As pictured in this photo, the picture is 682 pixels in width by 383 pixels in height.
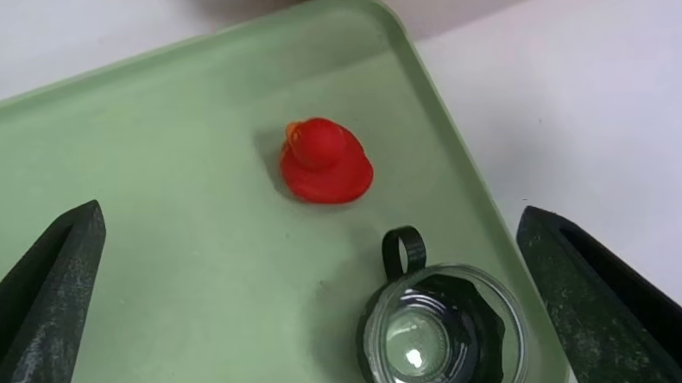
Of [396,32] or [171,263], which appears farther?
[396,32]

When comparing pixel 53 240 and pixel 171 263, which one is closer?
pixel 53 240

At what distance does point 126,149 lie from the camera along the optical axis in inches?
11.49

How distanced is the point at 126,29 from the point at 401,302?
0.22m

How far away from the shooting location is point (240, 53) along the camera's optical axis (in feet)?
1.07

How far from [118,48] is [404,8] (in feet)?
0.59

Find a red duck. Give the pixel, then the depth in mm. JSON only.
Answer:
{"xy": [327, 160], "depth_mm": 282}

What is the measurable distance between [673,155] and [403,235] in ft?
0.72

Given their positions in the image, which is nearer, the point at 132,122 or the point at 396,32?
the point at 132,122

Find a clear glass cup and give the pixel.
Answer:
[444,348]

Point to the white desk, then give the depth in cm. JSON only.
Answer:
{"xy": [650, 96], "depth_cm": 40.4}

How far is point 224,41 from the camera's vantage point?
1.061 feet

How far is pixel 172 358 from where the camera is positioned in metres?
0.27

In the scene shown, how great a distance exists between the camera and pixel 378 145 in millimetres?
335

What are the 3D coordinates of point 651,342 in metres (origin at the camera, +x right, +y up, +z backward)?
(0.045, -0.022, -0.086)

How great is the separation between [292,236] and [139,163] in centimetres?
9.2

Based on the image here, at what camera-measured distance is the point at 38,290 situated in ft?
0.28

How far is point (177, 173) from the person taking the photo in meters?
0.30

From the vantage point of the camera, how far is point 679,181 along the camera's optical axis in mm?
389

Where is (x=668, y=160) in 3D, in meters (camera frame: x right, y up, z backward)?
(0.211, 0.019, -0.392)
